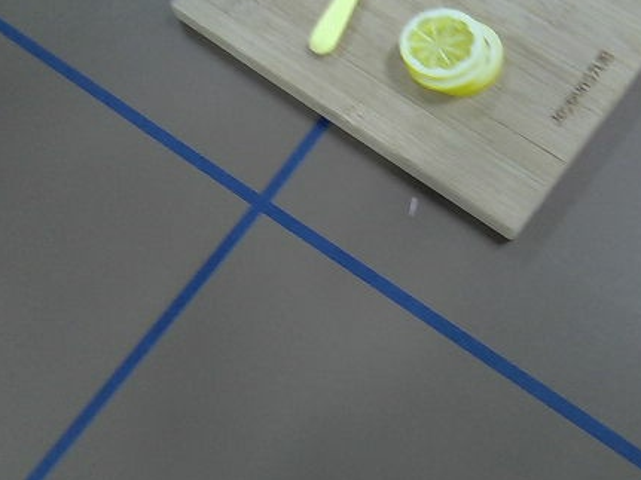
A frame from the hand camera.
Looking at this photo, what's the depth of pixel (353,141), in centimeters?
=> Around 52.0 cm
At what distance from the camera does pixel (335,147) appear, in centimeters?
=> Around 52.1 cm
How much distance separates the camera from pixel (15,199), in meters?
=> Around 0.551 m
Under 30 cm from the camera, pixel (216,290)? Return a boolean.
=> False
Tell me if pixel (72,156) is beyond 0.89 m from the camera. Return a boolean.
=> False
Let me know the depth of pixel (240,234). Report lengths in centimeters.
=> Around 50.9 cm
